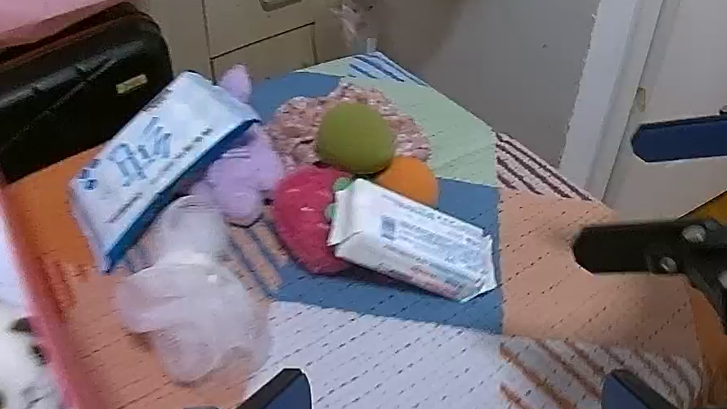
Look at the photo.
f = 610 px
Is the black suitcase at 59,96 farther from the camera than the green ball? Answer farther if so, closer if not. -> Farther
On the image's horizontal axis, does the black suitcase at 59,96 fall left or right of the green ball? -> Left
Looking at the gripper camera image, is the green ball narrower than 0.08 m? -> Yes
